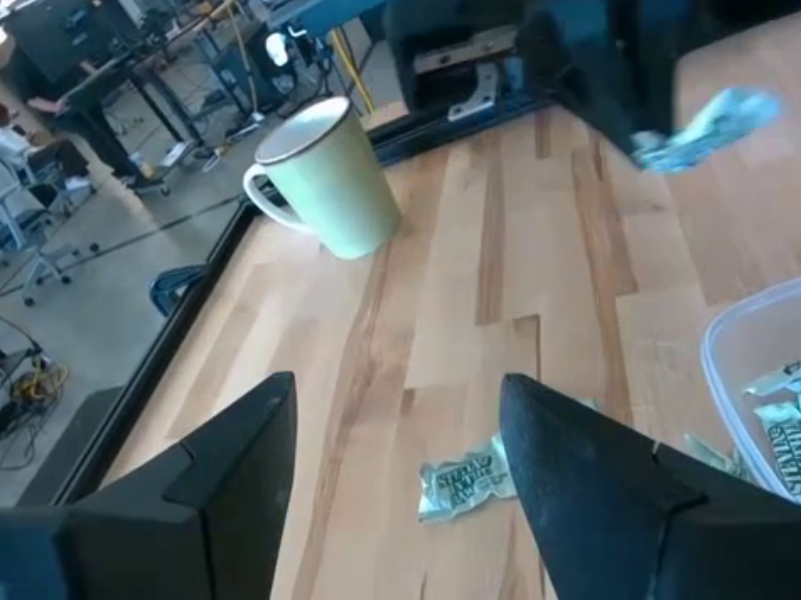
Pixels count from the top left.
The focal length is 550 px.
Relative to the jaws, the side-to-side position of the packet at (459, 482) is 0.04 metres right.
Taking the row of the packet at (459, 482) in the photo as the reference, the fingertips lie above it.
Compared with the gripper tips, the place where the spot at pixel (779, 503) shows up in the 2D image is lower.
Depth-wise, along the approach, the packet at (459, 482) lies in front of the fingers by 0.13 metres.
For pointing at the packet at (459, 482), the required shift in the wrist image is down.
